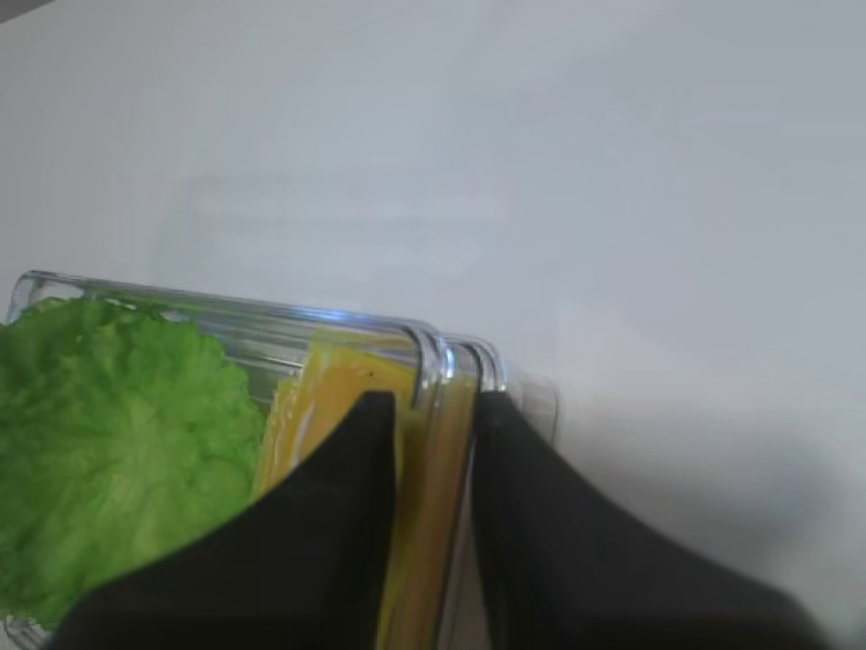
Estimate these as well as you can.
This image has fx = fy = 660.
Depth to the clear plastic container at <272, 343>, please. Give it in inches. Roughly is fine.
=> 9 inches
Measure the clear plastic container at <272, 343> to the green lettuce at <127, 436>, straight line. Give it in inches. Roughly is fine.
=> 3 inches
